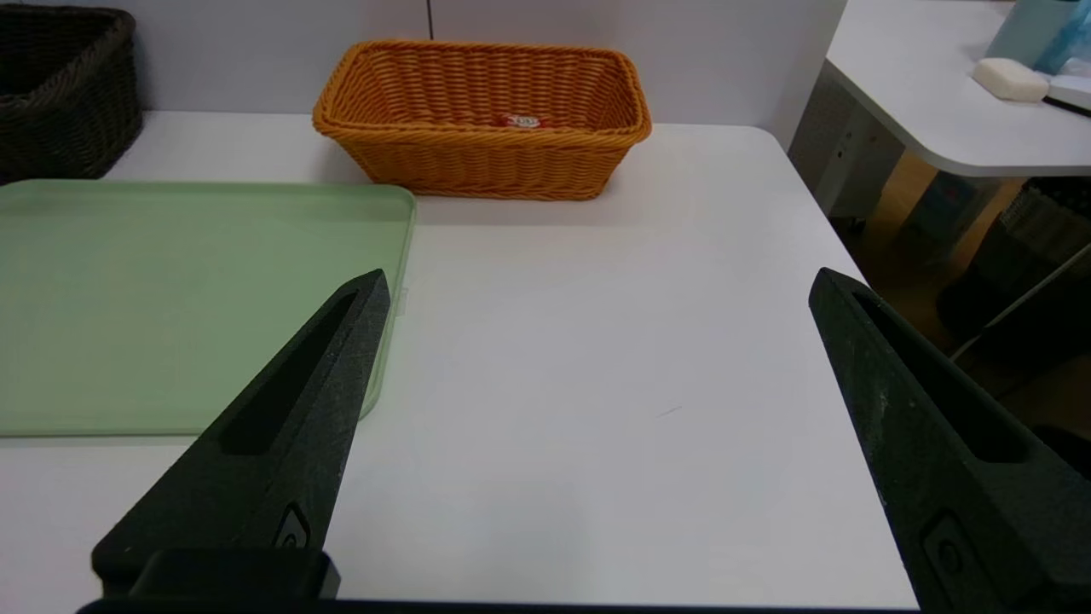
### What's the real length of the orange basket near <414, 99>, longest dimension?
about 28.7 cm

